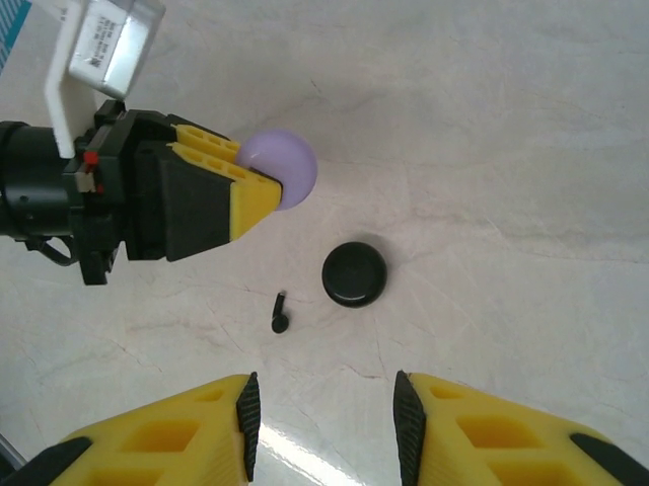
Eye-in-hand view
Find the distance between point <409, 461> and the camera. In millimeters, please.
80 mm

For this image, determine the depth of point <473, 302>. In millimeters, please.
273 mm

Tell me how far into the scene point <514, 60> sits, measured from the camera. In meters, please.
0.295 m

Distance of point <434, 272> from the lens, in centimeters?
28.6 cm

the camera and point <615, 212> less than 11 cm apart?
nope

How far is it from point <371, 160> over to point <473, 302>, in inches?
5.3 in

